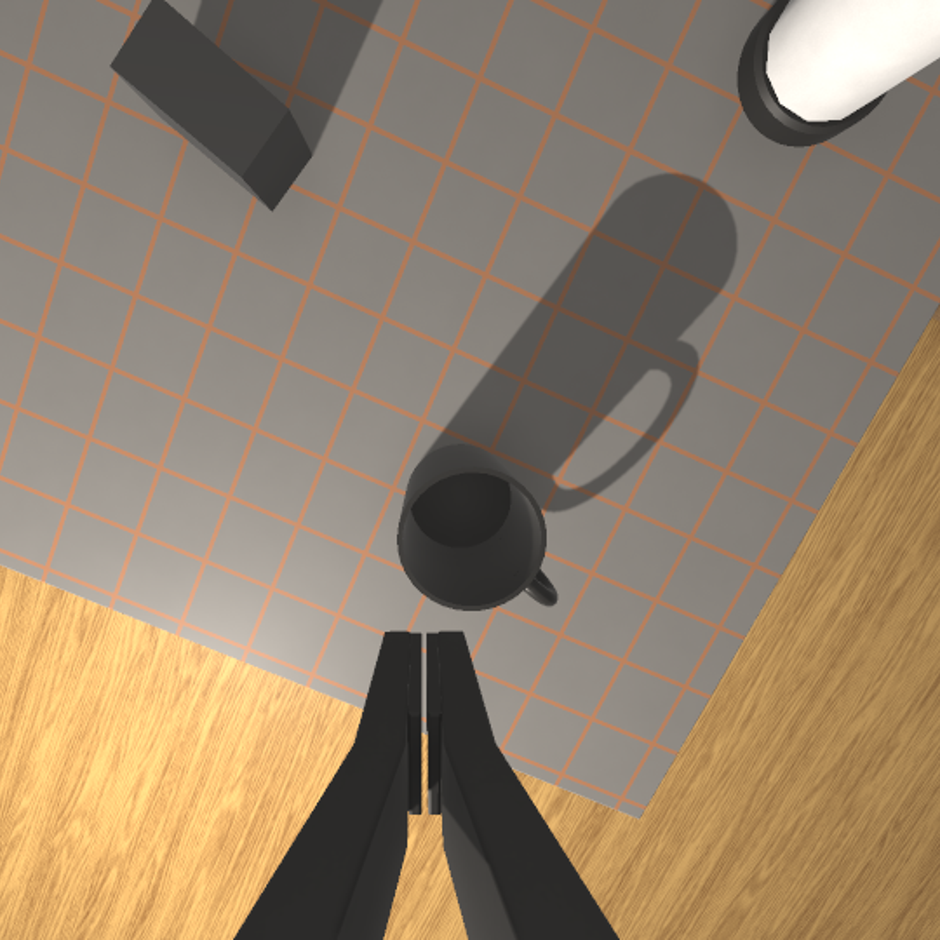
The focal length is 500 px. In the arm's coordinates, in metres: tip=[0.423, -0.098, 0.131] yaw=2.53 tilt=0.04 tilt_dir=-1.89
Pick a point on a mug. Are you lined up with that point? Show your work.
Mug: pixel (472, 531)
Where the gripper would land: (427, 488)
Gap right in the picture ≈ 0.033 m
Gap up in the picture ≈ -0.054 m
Picture right, in the arm's axes = (cos(yaw), sin(yaw)) = (cos(2.53), sin(2.53)) = (-0.819, 0.574)
Picture up, in the arm's axes = (-sin(yaw), cos(yaw)) = (-0.574, -0.819)
Move = gap right × picture right + gap up × picture up = 0.033 × (-0.819, 0.574) + (-0.054) × (-0.574, -0.819) = (0.004, 0.063) m
New position = tip + move = (0.423, -0.098) + (0.004, 0.063) = (0.427, -0.035) m
Distance to move = √(0.004² + 0.063²) = 0.063 m
Lined up (within 0.02 m)? 0.063 ≥ 0.02, so no
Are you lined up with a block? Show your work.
Block: pixel (213, 103)
Where the gripper would land: (427, 488)
Gap right in the picture ≈ -0.120 m
Gap up in the picture ≈ 0.209 m
Picture right, in the arm's axes = (cos(yaw), sin(yaw)) = (cos(2.53), sin(2.53)) = (-0.819, 0.574)
Picture up, in the arm's axes = (-sin(yaw), cos(yaw)) = (-0.574, -0.819)
Move = gap right × picture right + gap up × picture up = -0.120 × (-0.819, 0.574) + 0.209 × (-0.574, -0.819) = (-0.022, -0.240) m
New position = tip + move = (0.423, -0.098) + (-0.022, -0.240) = (0.401, -0.338) m
Distance to move = √((-0.022)² + (-0.240)²) = 0.241 m
Lined up (within 0.02 m)? 0.241 ≥ 0.02, so no
